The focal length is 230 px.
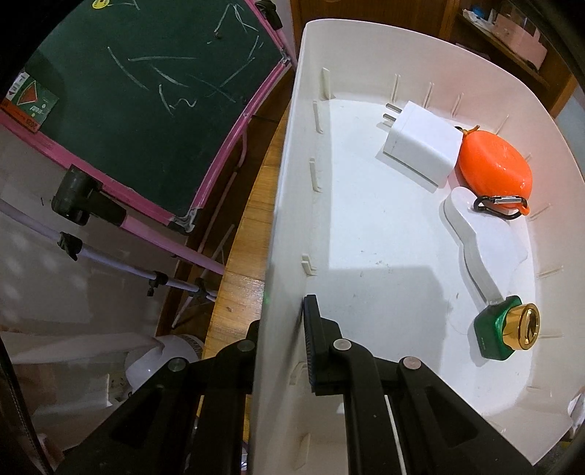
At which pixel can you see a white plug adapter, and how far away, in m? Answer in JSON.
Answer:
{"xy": [420, 145], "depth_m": 0.133}

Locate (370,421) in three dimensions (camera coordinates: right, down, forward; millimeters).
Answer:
(21, 48, 44)

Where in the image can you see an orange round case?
[493,160]

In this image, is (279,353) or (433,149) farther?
(433,149)

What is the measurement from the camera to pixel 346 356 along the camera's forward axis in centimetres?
7.3

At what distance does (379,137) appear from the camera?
0.171 meters

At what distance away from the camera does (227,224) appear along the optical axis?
34.54 inches

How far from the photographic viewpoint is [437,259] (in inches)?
5.36

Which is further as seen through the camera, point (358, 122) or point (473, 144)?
point (358, 122)

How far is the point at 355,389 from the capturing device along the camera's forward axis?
0.187 feet

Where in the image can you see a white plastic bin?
(288, 204)

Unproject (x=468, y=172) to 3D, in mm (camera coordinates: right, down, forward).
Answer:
(141, -59, 133)

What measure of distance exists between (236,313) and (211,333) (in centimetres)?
2.4

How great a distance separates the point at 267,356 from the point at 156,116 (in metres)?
0.333

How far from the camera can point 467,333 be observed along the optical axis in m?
0.117

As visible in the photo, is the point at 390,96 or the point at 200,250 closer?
the point at 390,96

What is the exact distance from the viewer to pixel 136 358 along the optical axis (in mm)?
451

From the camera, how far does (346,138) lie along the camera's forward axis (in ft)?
0.567

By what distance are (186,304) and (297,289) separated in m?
0.658

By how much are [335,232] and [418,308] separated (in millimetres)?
78
